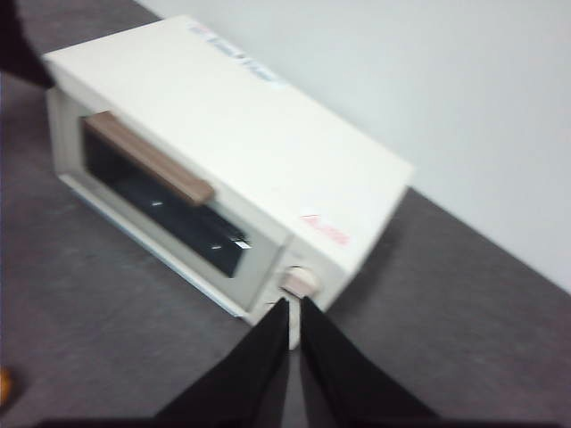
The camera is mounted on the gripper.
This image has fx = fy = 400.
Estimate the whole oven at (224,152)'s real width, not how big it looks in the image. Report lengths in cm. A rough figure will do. 36 centimetres
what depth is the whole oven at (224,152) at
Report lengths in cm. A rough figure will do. 38 centimetres
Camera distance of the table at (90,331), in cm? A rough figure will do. 43 centimetres
